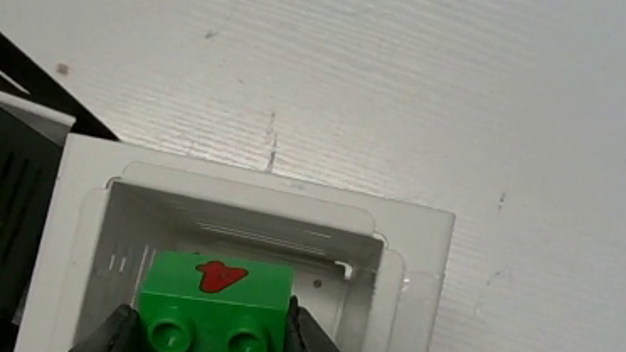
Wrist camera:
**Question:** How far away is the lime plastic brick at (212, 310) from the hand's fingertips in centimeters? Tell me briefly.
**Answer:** About 1.2 centimetres straight-line.

